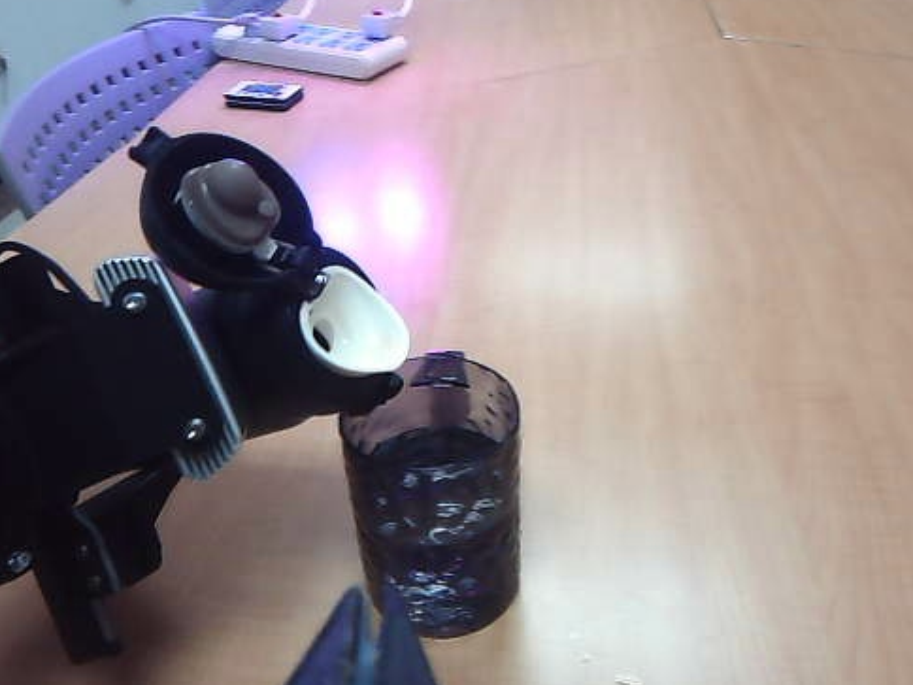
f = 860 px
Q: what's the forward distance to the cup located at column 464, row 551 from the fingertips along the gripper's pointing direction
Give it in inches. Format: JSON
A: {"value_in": 7.2}
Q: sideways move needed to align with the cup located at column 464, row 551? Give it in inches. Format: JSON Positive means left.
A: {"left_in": -0.5}
